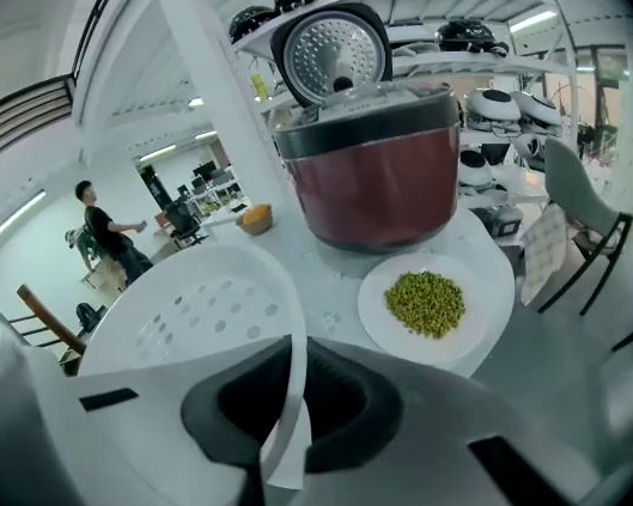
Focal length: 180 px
- Does the surface at (341,248) lie farther from the camera than the surface at (166,181)?
= no
- Tell me if the surface at (432,113) is farther away than the surface at (200,297).
= no
- 9.5 centimeters — is the surface at (322,233) closer than that to the camera?
= no
- Could you tell me how far apart the surface at (432,113) and the surface at (166,181) really are? Use centimetres.
= 643.1
- The surface at (138,214) and the surface at (379,272): which one is nearer to the camera?
= surface at (379,272)
